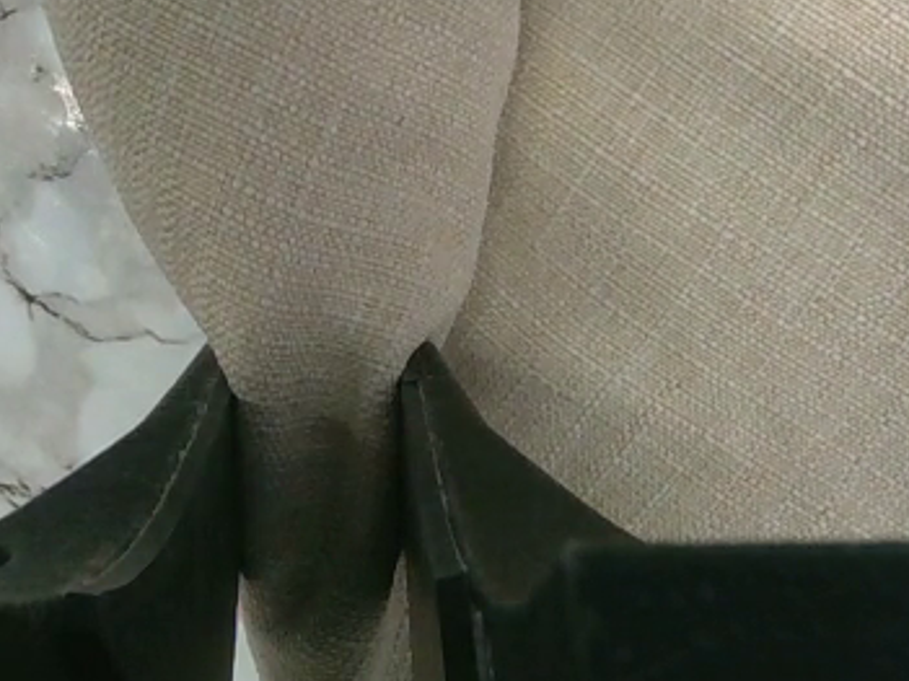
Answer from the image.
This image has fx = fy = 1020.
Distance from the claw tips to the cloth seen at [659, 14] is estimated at 6.8 cm.
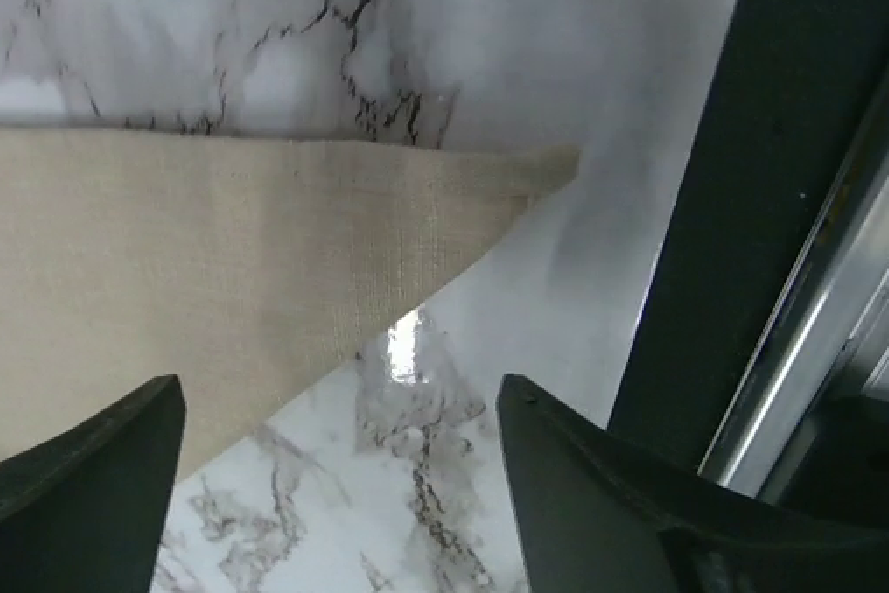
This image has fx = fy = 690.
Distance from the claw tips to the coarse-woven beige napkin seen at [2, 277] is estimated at 13.6 cm.
